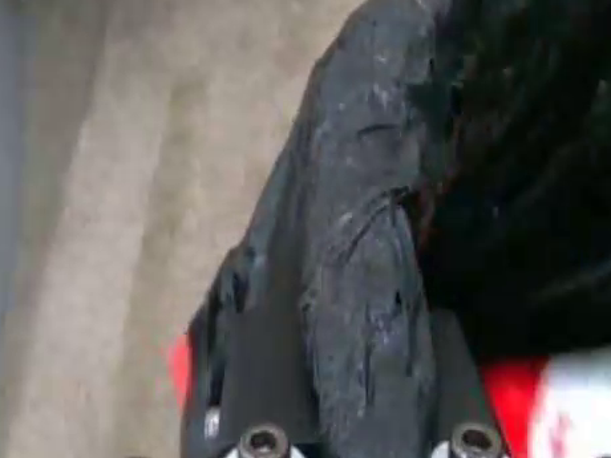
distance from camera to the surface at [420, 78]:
14 cm
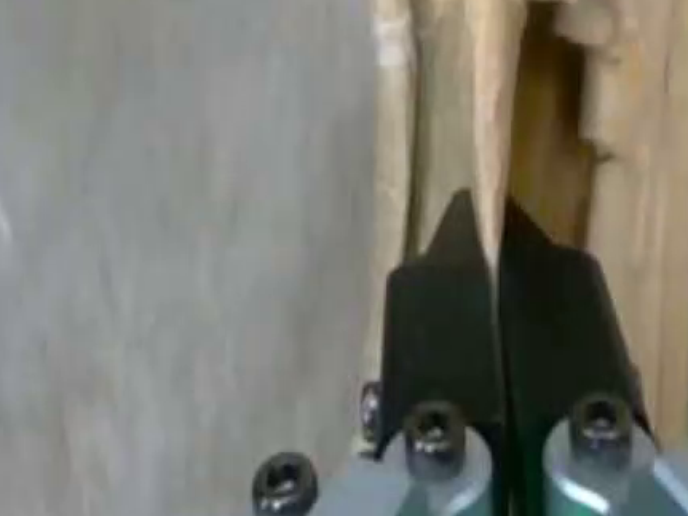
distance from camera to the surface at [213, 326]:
27 cm
